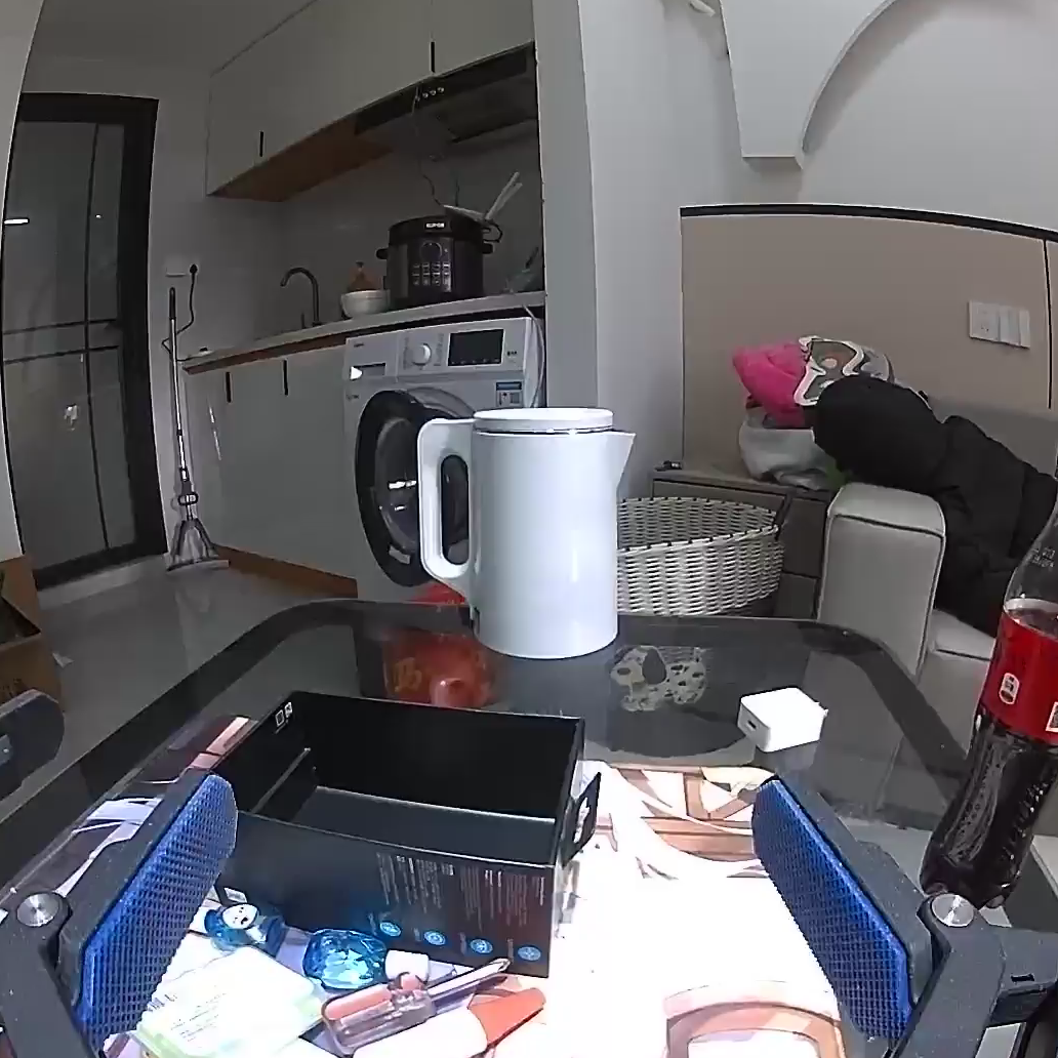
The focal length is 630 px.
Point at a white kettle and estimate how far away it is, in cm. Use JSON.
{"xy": [535, 572], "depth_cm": 56.3}
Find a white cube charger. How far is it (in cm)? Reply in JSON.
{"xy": [780, 721], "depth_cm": 41.3}
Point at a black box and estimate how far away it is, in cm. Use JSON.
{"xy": [426, 827], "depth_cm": 34.8}
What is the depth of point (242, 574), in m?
2.37
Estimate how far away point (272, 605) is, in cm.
204.0
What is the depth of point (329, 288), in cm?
233.9
